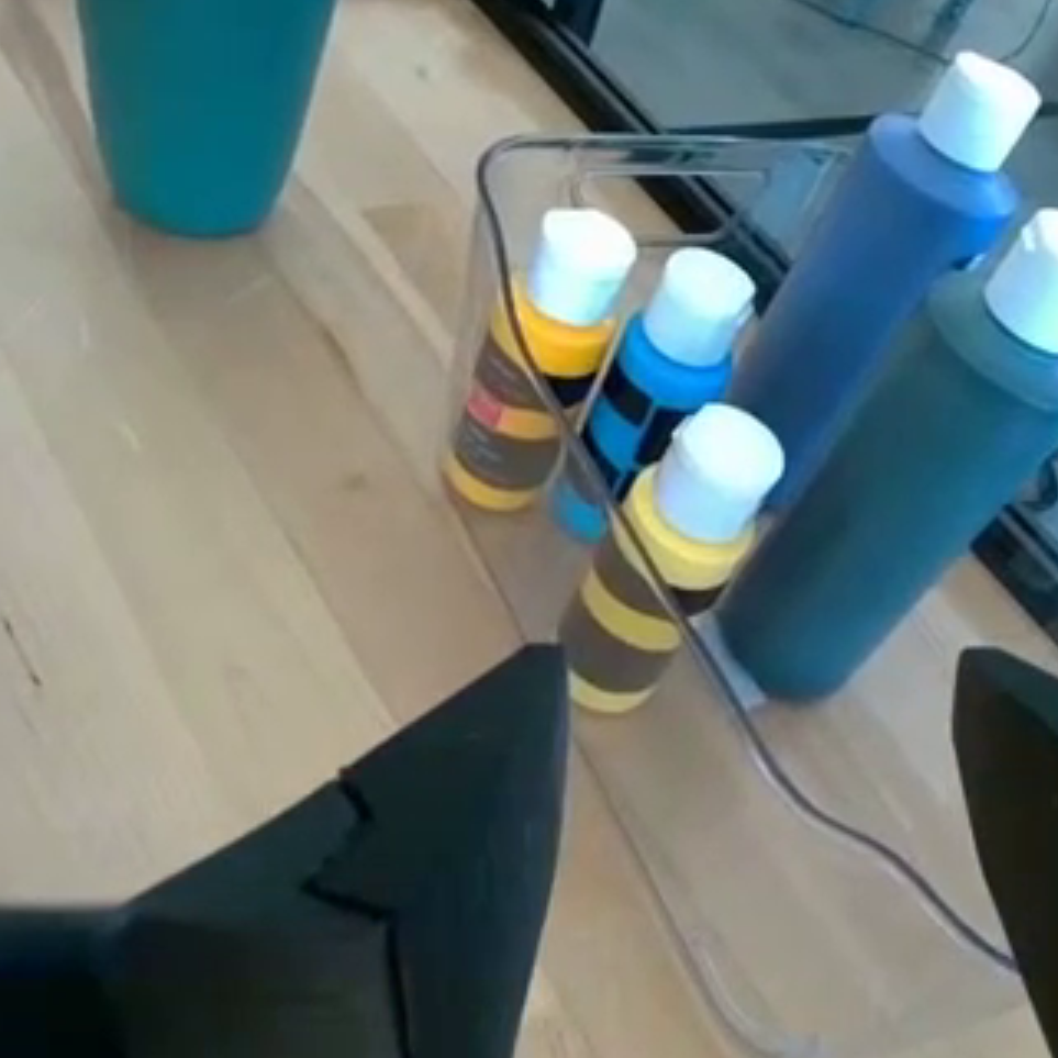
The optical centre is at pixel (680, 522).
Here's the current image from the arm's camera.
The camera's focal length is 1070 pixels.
What are the camera-frame x, y, z coordinates of the blue bottle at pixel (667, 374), in millimeters? The axes are x forward, y left, z up.
=> (305, 2, 38)
